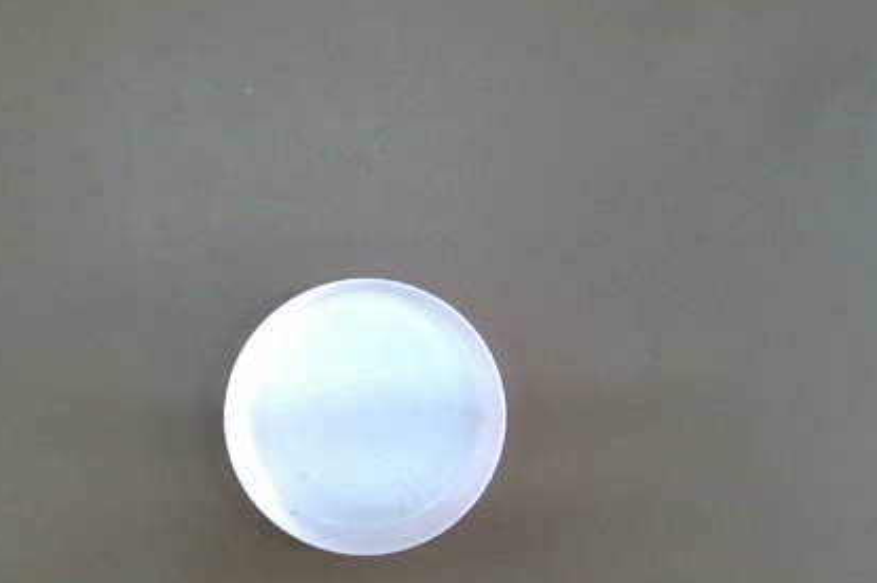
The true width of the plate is 18.5 centimeters.
